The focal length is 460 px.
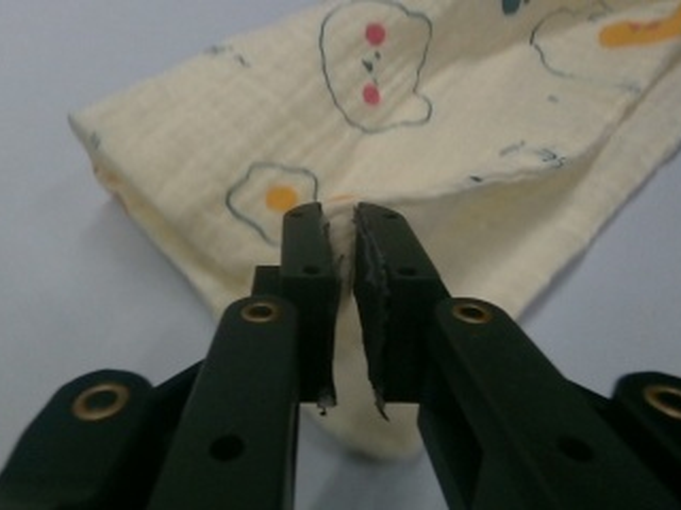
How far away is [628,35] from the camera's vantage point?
0.214m

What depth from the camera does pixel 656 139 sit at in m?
0.187

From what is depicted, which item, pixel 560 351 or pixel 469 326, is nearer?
pixel 469 326

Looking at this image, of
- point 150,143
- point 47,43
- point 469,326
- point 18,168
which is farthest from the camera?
point 47,43

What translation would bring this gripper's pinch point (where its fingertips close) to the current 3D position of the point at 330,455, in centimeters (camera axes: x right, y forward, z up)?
(0.0, 0.6, -5.4)

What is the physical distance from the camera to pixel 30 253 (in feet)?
0.471

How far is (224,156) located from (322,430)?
0.079 metres

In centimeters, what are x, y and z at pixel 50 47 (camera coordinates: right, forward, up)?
(-13.8, 20.9, 9.9)

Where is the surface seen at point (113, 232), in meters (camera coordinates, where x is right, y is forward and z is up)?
(-0.076, 0.150, 0.008)

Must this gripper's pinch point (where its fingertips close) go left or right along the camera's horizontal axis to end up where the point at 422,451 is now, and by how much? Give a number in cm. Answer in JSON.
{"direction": "right", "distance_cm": 2.2}

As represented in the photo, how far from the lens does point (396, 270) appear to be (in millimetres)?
80

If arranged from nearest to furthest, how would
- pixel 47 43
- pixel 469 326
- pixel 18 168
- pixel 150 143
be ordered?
pixel 469 326, pixel 150 143, pixel 18 168, pixel 47 43

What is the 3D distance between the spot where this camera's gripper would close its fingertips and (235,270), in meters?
0.032

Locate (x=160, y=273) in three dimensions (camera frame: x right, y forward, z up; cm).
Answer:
(-5.7, 14.2, -0.6)

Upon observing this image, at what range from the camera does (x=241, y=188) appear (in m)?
0.130

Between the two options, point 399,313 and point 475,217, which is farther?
point 475,217

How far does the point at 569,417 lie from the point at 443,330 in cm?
2.1

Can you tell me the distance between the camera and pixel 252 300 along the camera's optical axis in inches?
3.01

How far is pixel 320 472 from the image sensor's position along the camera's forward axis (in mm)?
112

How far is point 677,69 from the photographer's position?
0.692ft

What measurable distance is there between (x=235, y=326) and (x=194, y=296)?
0.073 metres

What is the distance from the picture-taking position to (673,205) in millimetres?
171

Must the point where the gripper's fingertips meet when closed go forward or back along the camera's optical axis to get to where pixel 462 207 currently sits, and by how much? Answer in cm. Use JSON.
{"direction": "forward", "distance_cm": 2.2}

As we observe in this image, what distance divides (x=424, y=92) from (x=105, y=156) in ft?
0.391

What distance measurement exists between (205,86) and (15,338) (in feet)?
0.302

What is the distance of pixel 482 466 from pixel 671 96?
0.210m

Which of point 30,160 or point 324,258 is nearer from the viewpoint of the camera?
point 324,258
